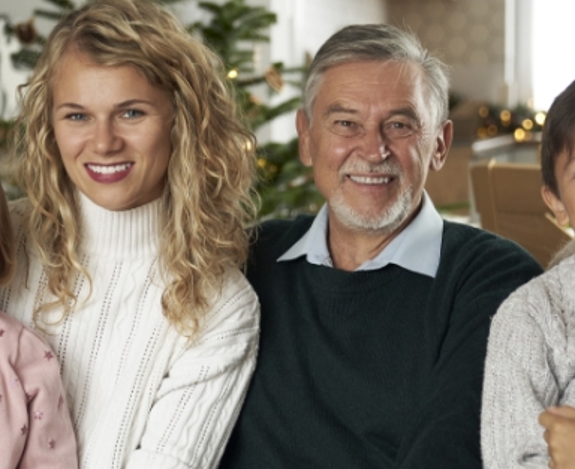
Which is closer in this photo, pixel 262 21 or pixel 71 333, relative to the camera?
pixel 71 333

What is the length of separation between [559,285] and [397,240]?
1.01 feet

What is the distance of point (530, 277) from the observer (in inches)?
78.4

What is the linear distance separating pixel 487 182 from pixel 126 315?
184 centimetres

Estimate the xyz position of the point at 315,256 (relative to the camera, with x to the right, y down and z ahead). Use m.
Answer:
(0.04, 0.04, 2.05)

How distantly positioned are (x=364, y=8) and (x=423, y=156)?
4934 millimetres

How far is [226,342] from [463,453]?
1.31 feet

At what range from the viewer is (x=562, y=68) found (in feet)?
27.2

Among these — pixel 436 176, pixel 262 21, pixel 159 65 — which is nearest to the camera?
pixel 159 65

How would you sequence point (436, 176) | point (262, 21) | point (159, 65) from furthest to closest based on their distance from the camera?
point (436, 176), point (262, 21), point (159, 65)

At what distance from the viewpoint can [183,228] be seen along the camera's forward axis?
196 cm

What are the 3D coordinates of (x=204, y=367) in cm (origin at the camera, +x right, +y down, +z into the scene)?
(-12, 20, 191)

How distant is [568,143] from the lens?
178 cm

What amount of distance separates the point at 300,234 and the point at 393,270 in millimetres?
215

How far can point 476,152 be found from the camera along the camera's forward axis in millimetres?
5946

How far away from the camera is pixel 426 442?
1.78 metres

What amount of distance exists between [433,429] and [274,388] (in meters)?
0.29

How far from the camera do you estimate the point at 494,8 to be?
8.19 metres

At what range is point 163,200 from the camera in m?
2.00

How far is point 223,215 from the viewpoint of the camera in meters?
2.01

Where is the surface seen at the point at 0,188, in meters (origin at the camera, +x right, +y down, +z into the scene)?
(-0.42, -0.07, 1.93)

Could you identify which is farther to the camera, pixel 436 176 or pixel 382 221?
pixel 436 176
